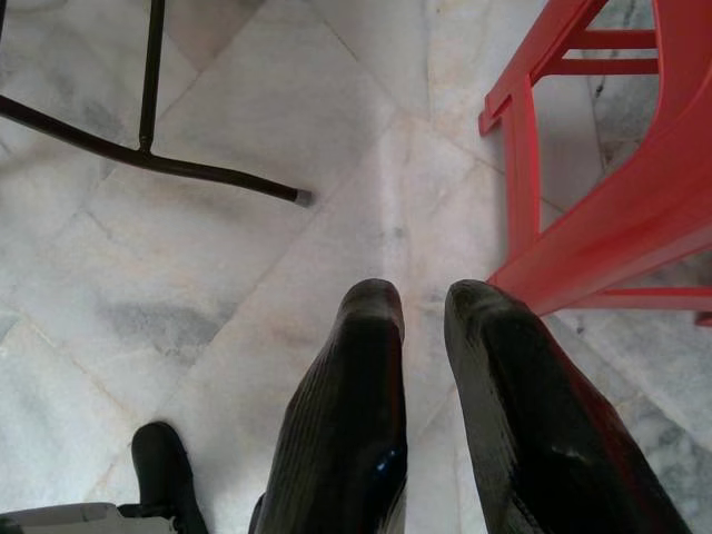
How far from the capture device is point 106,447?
65.7 centimetres

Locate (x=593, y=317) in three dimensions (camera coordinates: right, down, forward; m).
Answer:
(0.345, 0.081, 0.659)

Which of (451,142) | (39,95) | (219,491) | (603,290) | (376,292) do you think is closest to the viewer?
(376,292)

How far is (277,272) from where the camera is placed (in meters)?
0.694

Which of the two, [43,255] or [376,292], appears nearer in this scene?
[376,292]

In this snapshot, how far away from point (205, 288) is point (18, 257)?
0.326m

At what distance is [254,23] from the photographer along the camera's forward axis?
31.27 inches

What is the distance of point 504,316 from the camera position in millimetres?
73

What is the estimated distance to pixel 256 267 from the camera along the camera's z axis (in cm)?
69.7

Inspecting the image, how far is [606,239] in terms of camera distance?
37.2 cm

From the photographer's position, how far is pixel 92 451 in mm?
658

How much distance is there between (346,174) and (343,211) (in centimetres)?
6.3

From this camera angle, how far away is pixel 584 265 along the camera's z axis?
1.348 feet

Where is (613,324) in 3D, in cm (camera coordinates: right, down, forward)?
(37.2, 9.0, 65.6)

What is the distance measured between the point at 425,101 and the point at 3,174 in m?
0.728

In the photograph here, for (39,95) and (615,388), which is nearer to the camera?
(615,388)

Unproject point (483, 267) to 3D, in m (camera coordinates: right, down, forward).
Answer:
(0.188, 0.008, 0.678)

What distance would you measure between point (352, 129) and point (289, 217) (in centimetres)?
17.8

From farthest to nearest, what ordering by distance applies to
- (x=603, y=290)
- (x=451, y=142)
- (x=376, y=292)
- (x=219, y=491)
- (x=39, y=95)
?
(x=39, y=95) → (x=451, y=142) → (x=219, y=491) → (x=603, y=290) → (x=376, y=292)

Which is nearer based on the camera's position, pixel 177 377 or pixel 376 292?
pixel 376 292

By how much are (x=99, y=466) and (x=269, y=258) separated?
0.389 m

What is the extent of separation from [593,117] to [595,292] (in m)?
0.394

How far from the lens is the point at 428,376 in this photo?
65.5 cm
